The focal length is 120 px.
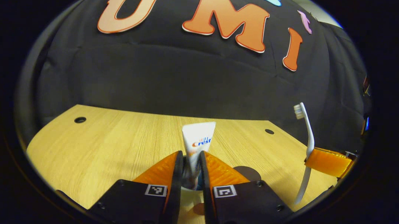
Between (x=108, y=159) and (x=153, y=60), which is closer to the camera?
(x=108, y=159)

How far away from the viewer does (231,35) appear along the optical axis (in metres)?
0.392

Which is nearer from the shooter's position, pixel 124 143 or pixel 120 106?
pixel 124 143

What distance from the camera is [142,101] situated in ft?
1.561

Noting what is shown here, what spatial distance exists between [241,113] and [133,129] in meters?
0.529

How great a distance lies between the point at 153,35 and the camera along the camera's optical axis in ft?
1.108

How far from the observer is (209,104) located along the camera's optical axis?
0.552m

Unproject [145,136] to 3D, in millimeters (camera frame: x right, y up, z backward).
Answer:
(-186, -97, -374)

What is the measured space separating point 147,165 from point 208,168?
0.742ft

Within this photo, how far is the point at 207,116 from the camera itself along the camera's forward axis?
585 mm

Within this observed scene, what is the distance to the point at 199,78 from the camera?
47.5 cm

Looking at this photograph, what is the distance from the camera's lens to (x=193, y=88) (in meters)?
0.493

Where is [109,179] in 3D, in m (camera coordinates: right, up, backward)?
(-0.198, -0.180, -0.167)

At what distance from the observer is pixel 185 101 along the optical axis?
1.700 feet

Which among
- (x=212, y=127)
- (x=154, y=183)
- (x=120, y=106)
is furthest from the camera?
(x=120, y=106)

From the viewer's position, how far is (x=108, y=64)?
35.1 centimetres

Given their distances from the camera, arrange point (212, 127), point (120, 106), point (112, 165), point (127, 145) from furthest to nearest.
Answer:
point (120, 106) → point (127, 145) → point (112, 165) → point (212, 127)

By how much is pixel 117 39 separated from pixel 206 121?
58.3 centimetres

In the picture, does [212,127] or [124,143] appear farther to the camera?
[124,143]

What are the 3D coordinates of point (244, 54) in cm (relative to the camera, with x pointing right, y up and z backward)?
(21.0, 29.2, -45.2)

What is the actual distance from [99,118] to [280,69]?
0.925 meters

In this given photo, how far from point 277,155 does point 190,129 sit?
44.2 centimetres

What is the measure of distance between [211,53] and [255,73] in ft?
0.783
